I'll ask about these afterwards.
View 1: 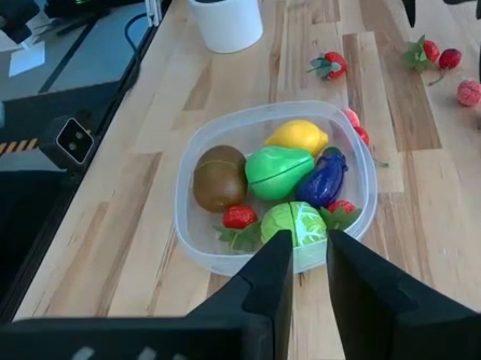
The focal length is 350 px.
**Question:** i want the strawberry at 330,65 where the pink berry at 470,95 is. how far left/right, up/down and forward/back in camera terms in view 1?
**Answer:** 13.7 centimetres right, 5.1 centimetres down, 5.9 centimetres back

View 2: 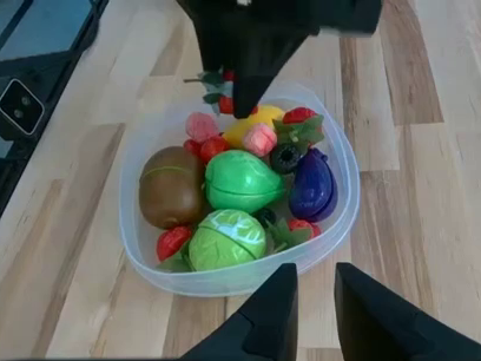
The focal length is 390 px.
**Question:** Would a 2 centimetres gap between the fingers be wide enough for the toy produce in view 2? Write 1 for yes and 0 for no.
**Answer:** 0

